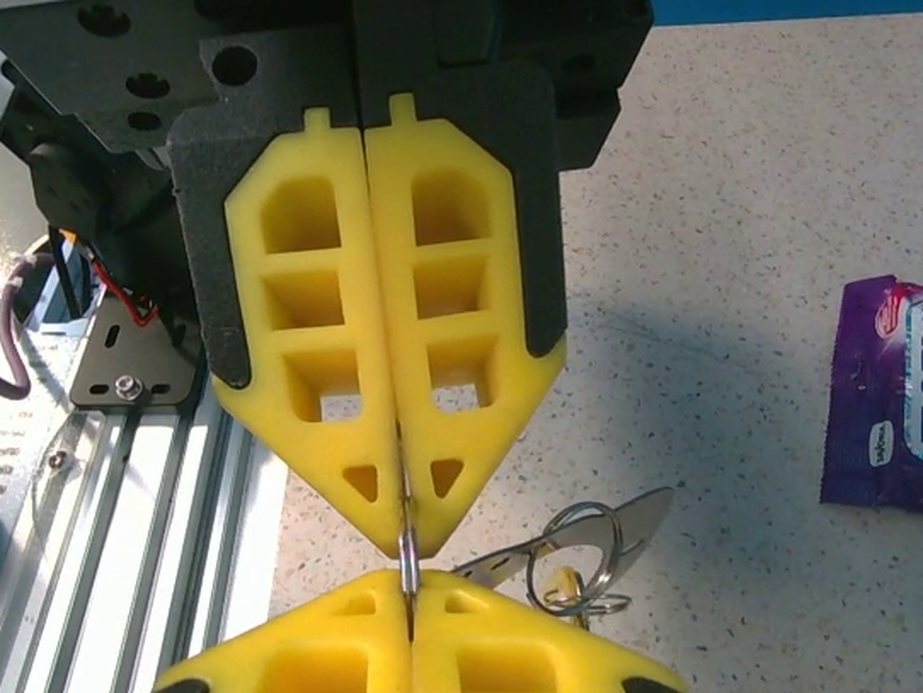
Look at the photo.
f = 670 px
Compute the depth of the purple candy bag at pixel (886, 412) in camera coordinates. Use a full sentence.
The purple candy bag lies at roughly 12.1 inches from the camera.

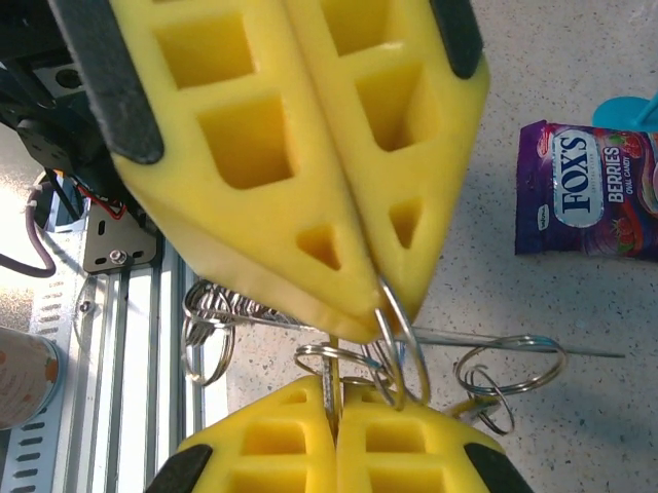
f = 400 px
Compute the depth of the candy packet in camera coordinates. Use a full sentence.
The candy packet lies at roughly 12.9 inches from the camera.

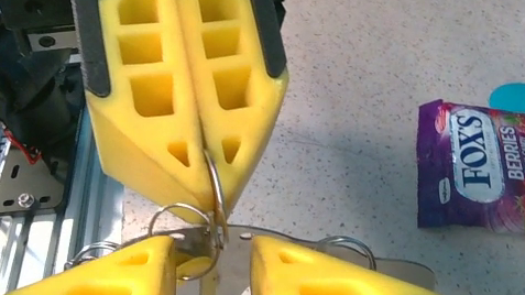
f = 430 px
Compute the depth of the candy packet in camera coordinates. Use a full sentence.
The candy packet lies at roughly 13.8 inches from the camera.

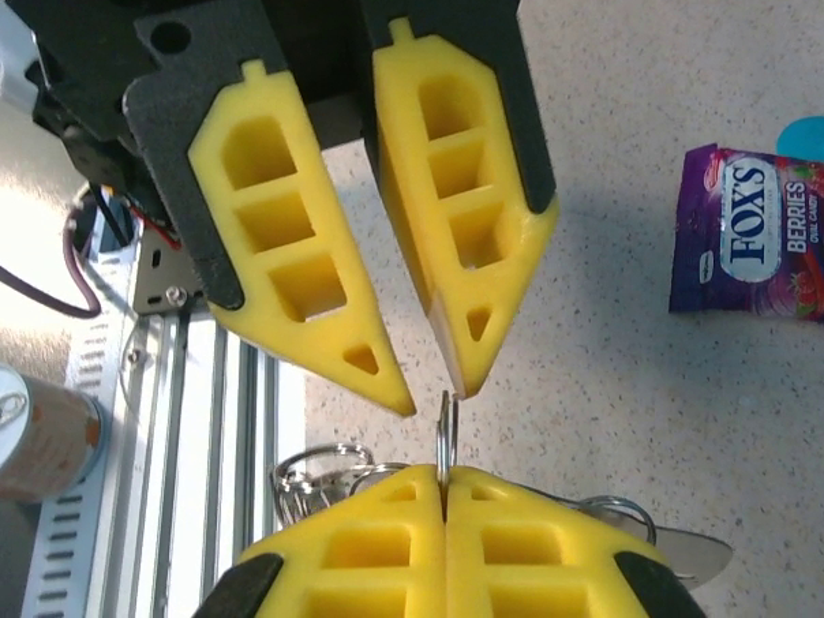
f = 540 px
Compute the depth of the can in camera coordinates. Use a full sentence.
The can lies at roughly 12.2 inches from the camera.

